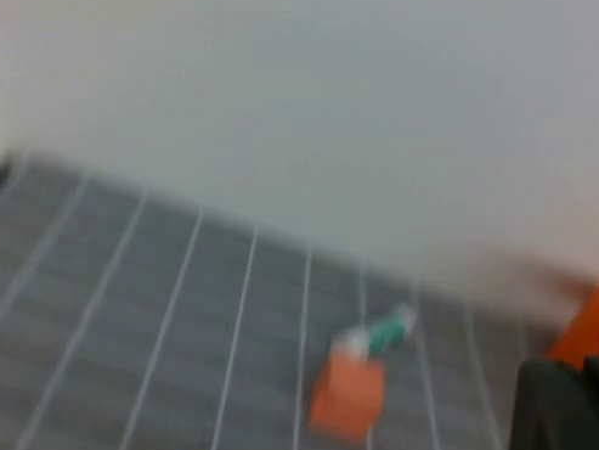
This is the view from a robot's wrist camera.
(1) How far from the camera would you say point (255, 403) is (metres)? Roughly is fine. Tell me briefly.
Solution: It's 0.47 meters away.
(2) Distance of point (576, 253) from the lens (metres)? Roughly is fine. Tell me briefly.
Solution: Somewhere near 0.63 meters.
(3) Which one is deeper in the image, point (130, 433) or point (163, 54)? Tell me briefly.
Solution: Point (163, 54) is farther.
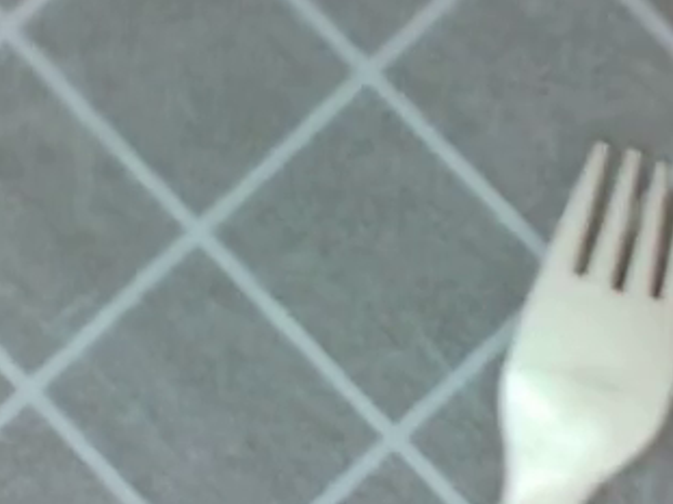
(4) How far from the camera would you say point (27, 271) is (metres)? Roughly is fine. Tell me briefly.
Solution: It's 0.22 meters away.
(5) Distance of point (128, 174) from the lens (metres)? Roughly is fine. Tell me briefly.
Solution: Somewhere near 0.22 meters.
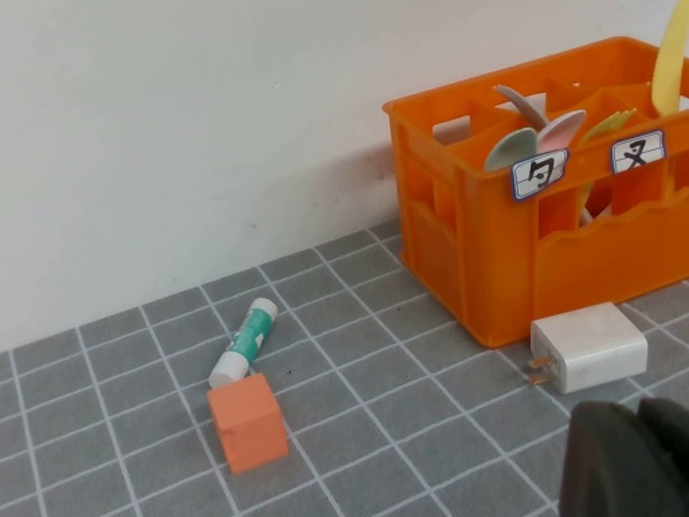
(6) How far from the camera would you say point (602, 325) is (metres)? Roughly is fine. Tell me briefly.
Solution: It's 0.51 meters away.
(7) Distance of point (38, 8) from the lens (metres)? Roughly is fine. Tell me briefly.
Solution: Somewhere near 0.51 meters.
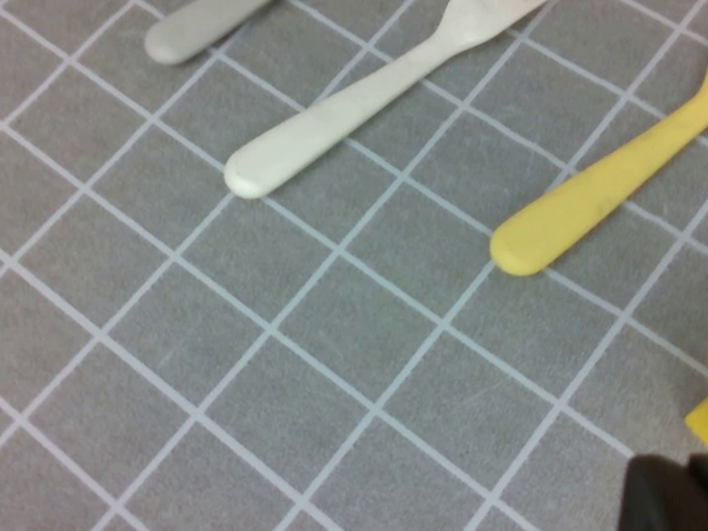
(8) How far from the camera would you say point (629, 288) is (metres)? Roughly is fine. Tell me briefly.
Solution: It's 0.28 meters away.
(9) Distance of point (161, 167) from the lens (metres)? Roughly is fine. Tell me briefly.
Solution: Somewhere near 0.32 meters.
